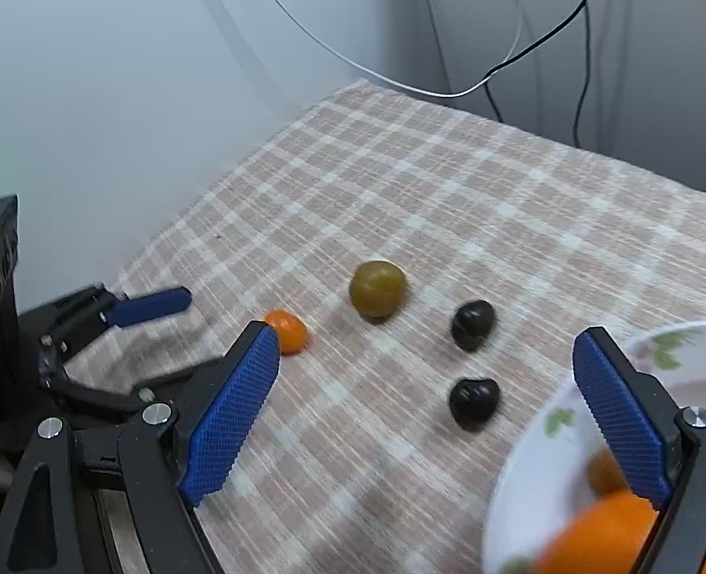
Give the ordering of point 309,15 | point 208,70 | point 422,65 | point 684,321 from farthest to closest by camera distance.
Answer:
point 422,65, point 309,15, point 208,70, point 684,321

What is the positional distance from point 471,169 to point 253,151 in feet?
0.76

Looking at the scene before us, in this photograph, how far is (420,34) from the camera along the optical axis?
0.47 meters

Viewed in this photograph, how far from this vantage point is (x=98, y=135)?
304 mm

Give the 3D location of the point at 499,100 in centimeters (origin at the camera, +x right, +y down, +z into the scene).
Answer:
(18.9, -24.4, 48.3)

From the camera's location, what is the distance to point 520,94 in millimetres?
449

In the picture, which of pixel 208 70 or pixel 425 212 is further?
pixel 208 70

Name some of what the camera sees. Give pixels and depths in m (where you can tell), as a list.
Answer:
- plums (474,323): 0.201 m
- green-brown fruit (377,289): 0.232 m
- plate (677,351): 0.141 m
- mandarin (286,331)

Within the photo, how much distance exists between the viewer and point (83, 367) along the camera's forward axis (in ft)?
1.02

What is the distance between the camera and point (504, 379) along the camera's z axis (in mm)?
198

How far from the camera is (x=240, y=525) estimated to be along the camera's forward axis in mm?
197

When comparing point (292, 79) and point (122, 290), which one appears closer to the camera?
point (122, 290)

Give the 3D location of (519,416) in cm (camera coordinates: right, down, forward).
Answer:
(7.7, 6.6, 18.4)

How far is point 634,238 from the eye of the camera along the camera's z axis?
20.7 centimetres

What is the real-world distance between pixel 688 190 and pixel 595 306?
0.393 ft

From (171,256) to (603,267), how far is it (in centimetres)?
33.7

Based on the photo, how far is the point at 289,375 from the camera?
243 millimetres

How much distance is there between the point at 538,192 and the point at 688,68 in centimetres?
22.3
